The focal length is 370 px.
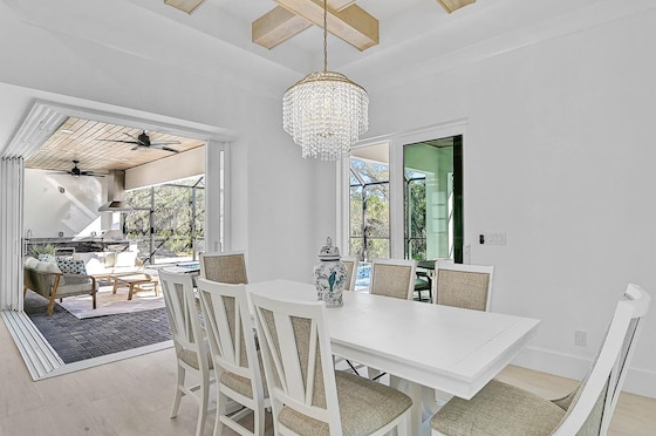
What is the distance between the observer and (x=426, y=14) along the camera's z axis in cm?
310

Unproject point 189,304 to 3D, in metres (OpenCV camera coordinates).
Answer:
(-0.77, 0.48, 2.06)

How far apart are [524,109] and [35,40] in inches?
154

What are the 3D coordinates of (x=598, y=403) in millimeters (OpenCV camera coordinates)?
(883, 607, 1192)

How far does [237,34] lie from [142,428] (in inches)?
124

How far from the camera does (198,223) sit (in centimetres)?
786

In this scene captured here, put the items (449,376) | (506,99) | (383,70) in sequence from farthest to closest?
1. (383,70)
2. (506,99)
3. (449,376)

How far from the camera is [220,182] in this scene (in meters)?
4.39

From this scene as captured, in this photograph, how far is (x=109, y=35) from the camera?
3082mm

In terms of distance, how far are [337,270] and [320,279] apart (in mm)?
124

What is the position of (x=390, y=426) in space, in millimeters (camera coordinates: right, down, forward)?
(267, 884, 1557)

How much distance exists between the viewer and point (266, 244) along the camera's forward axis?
4391 mm

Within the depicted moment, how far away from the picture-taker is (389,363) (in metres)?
1.47

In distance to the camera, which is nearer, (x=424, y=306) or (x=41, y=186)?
(x=424, y=306)

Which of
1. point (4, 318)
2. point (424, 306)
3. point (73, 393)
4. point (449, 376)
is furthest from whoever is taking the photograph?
point (4, 318)

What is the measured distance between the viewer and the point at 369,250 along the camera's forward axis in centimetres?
456

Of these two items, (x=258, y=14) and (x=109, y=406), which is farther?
(x=258, y=14)

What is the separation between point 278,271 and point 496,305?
8.04ft

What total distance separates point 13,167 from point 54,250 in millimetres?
3210

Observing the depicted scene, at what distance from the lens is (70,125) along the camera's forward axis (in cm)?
507

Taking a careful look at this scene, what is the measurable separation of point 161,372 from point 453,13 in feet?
12.4

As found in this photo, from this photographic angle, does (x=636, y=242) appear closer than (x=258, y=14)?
Yes

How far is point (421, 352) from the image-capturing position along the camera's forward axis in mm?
1471
